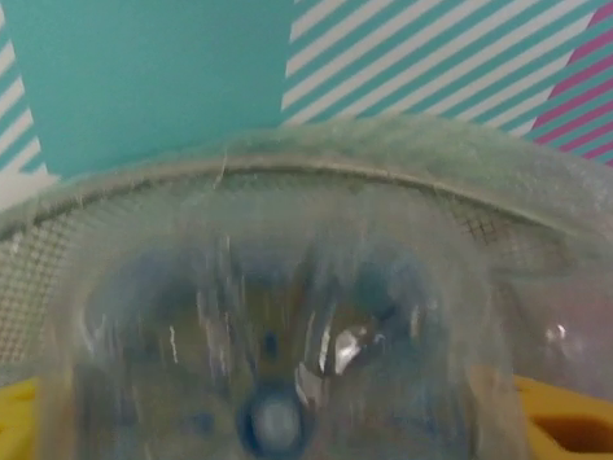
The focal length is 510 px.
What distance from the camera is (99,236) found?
0.490 ft

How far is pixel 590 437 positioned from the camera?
0.251 feet

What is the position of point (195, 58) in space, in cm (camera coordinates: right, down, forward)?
(-3.5, -5.4, 15.6)

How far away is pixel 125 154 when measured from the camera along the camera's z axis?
0.598 ft

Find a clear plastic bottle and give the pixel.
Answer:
[276, 316]

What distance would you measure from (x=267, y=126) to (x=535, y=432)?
130 mm

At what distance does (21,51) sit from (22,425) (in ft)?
0.422

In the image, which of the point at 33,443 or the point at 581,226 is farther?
the point at 581,226

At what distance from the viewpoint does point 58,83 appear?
15.9 centimetres

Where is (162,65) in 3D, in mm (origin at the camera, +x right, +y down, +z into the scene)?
(-46, -53, 157)

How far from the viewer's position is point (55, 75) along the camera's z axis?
6.18 inches

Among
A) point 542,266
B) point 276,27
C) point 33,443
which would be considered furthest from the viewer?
point 542,266

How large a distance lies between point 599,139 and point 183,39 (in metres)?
0.148

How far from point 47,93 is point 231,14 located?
0.069m

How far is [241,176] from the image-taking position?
163mm

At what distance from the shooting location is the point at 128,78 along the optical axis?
0.523 feet

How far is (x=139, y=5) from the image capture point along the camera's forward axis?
0.467 feet

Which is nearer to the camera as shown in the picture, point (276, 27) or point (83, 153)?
point (276, 27)
